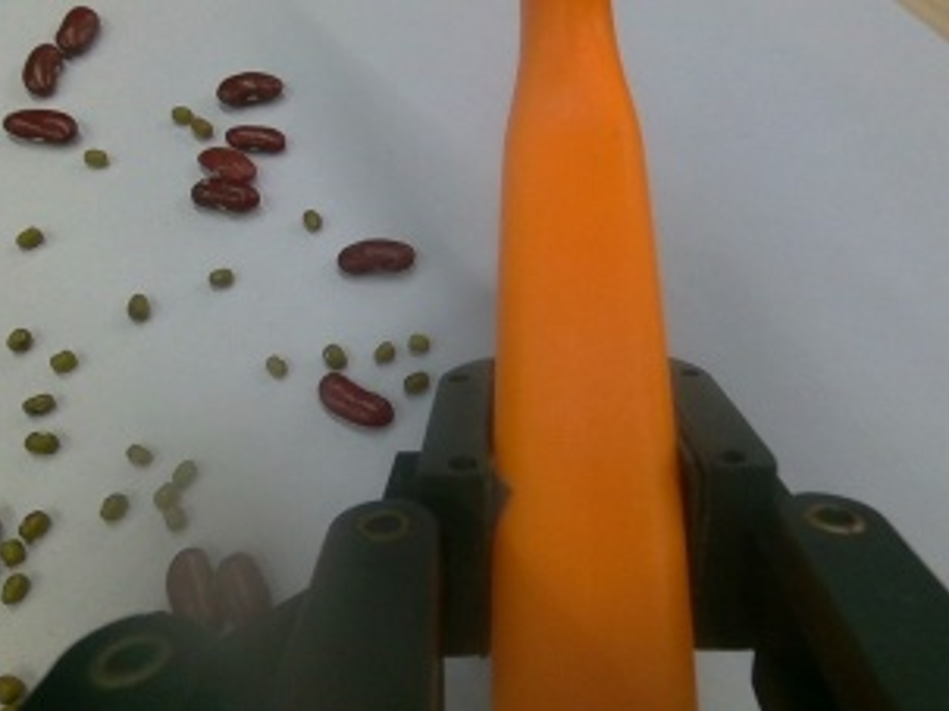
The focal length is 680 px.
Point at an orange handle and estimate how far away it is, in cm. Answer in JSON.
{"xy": [590, 590], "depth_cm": 7.5}
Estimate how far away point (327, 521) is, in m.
0.135
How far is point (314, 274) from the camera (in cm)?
15.9
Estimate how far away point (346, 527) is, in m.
0.072
